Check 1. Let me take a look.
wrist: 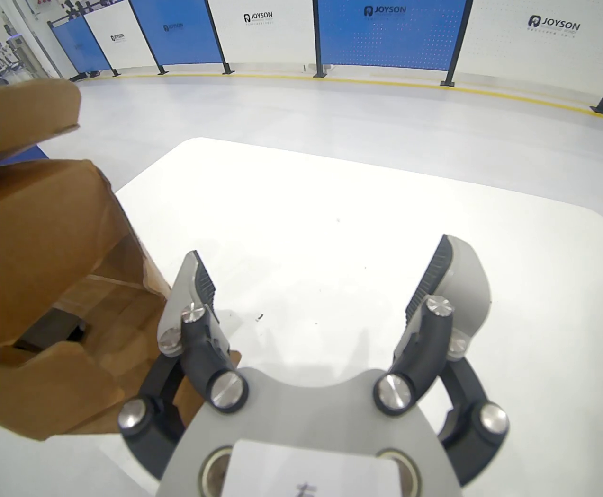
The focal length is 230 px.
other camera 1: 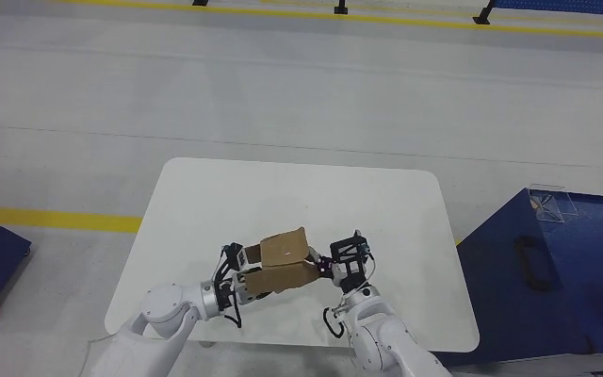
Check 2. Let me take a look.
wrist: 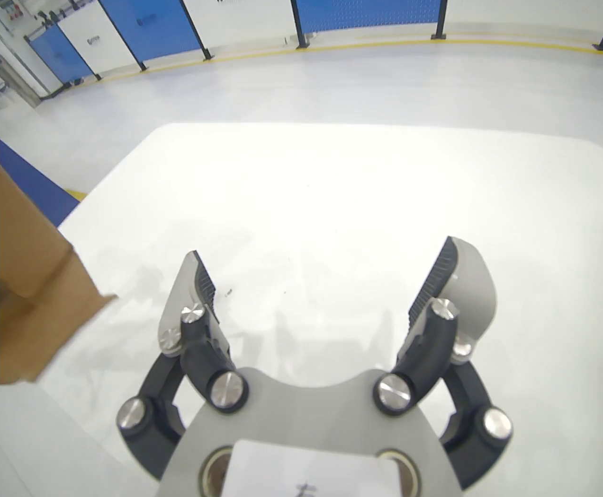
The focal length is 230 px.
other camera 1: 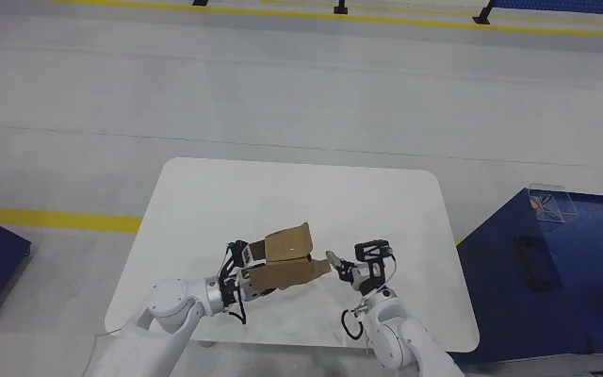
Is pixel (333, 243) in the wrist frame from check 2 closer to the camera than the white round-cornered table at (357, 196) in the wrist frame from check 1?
yes
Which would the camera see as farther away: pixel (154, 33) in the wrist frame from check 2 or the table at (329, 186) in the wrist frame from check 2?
pixel (154, 33) in the wrist frame from check 2
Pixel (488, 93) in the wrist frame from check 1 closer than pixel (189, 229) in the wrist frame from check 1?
no
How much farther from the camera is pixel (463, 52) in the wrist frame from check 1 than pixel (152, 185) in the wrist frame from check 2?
152cm
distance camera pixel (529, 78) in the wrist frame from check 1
189cm
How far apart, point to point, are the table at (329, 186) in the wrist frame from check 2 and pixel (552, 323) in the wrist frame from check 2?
32cm
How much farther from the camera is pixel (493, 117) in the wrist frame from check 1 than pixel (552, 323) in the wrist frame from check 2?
160cm
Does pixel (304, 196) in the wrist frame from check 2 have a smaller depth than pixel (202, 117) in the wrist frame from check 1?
yes
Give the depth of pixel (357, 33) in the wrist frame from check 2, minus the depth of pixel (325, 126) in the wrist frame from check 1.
32cm
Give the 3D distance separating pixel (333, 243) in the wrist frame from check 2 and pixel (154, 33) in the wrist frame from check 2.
460cm
